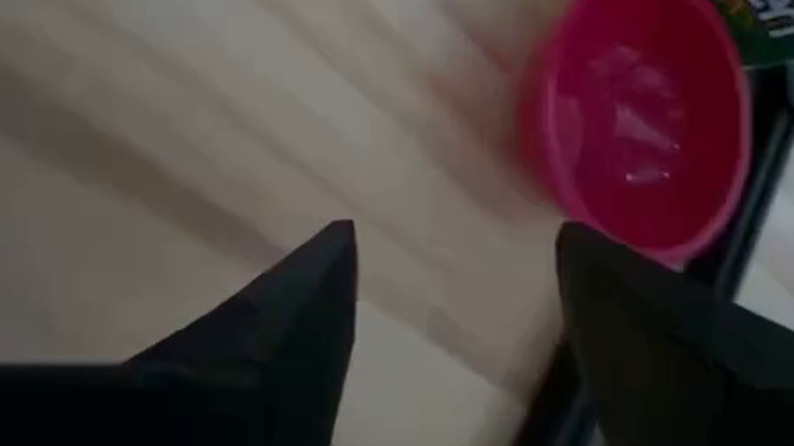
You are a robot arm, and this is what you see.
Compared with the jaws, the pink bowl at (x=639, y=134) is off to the right.
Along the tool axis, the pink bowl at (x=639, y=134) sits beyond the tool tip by 13.7 cm.
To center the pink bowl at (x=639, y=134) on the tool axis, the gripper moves 9.1 cm right and 2.9 cm down.
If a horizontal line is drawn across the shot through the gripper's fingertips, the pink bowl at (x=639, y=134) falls above it.
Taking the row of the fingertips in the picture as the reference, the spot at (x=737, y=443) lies below it.
